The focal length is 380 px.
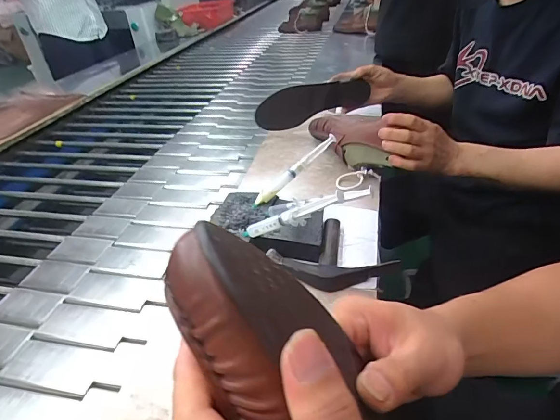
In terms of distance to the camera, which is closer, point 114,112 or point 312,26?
point 114,112

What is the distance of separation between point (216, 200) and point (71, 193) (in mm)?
326

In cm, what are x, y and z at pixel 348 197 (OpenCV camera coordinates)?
(8.8, -1.7, 48.6)

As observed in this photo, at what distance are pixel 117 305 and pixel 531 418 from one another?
557mm

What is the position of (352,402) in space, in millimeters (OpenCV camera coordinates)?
(27, 71, 139)

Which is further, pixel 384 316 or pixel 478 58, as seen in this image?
pixel 478 58

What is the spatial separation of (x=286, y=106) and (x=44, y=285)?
58.2cm

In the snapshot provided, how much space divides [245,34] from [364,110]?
153.7 centimetres

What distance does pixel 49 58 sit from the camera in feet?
6.146

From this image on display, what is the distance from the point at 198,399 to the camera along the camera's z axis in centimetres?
15.5

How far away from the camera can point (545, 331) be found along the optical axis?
327 millimetres

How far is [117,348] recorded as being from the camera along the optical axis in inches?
19.64

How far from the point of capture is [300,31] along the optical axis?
2.123 meters

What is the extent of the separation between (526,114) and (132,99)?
1225 millimetres

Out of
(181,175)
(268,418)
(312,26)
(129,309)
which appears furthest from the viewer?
(312,26)

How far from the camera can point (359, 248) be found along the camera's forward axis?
536mm

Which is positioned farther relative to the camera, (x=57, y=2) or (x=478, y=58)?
(x=57, y=2)

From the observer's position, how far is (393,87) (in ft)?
2.867

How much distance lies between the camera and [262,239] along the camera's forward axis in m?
0.518

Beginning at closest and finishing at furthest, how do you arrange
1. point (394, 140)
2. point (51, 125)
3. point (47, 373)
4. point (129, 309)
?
point (47, 373) < point (129, 309) < point (394, 140) < point (51, 125)

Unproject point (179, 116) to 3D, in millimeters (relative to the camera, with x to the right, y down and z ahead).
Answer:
(-305, -286, 1187)

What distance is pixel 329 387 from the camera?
0.139 m

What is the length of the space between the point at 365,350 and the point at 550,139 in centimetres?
61.8
